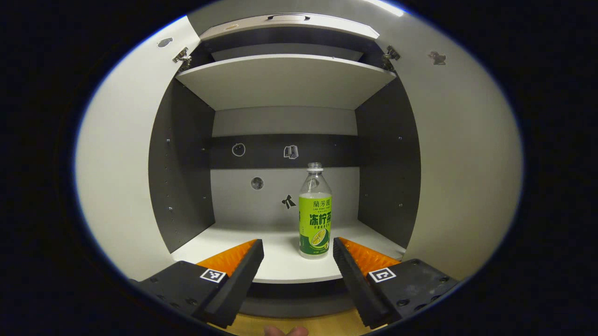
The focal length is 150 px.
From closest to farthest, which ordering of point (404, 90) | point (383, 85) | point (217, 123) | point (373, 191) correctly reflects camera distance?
1. point (404, 90)
2. point (383, 85)
3. point (373, 191)
4. point (217, 123)

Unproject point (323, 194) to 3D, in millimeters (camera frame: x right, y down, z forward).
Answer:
(44, 54, 261)

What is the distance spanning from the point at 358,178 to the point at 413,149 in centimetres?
26.2

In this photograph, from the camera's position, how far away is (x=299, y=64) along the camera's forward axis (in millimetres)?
244

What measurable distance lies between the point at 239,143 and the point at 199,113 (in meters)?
0.17

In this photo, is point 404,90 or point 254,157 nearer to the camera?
point 404,90

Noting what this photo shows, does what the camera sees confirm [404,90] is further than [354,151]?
No

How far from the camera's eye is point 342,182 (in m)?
0.47

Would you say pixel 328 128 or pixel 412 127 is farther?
pixel 328 128

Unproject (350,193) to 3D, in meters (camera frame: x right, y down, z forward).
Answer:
(0.171, 0.098, 0.474)

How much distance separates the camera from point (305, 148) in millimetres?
466

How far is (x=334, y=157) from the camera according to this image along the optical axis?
1.554ft

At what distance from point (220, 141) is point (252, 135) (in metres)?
0.11

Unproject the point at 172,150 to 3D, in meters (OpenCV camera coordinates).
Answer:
(-0.272, -0.044, 0.234)

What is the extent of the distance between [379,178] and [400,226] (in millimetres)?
157

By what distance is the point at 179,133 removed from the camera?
0.838ft

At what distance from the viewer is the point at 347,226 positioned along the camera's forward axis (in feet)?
1.39

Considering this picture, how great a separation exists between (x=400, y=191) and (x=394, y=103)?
228 mm

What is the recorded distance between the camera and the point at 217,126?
0.43 m

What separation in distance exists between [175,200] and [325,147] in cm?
45.4

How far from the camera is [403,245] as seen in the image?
224 millimetres

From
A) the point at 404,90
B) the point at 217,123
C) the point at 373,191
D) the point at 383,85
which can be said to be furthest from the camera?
the point at 217,123

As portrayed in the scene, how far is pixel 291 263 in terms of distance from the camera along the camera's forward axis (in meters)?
0.24
